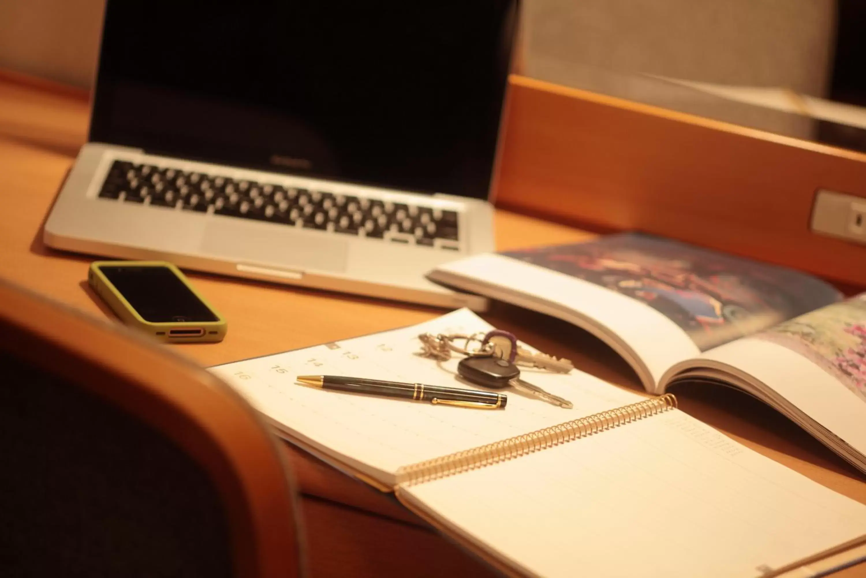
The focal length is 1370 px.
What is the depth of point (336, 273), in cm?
98.2
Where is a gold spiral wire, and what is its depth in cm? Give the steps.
Position in the image: (532, 443)
Edges: (397, 479), (675, 401)
Span in the image = sqrt((675 - 397)^2 + (479 - 401)^2) = 289 px
Actual span: about 16.6 cm
Distance = focal length * actual span / span in the image = 1370 * 16.6 / 289 = 78.7 cm
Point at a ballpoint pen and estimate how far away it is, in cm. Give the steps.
Position in the image: (409, 391)
Edges: (298, 379), (506, 403)
Span in the image = sqrt((506 - 298)^2 + (403 - 379)^2) = 209 px
Actual span: about 12.7 cm
Distance = focal length * actual span / span in the image = 1370 * 12.7 / 209 = 83.2 cm
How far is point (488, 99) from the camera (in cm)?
112.6
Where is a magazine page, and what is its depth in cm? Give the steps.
Position in the image: (646, 295)
Edges: (431, 275), (836, 299)
Span in the image = sqrt((836 - 431)^2 + (299 - 275)^2) = 406 px
Actual span: about 29.5 cm
Distance = focal length * actual span / span in the image = 1370 * 29.5 / 406 = 99.5 cm
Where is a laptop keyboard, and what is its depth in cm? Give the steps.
Position in the image: (281, 205)
Edges: (106, 179), (457, 231)
Span in the image = sqrt((457 - 106)^2 + (231 - 179)^2) = 355 px
Actual span: about 27.4 cm
Distance = focal length * actual span / span in the image = 1370 * 27.4 / 355 = 105.7 cm
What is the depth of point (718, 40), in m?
1.373
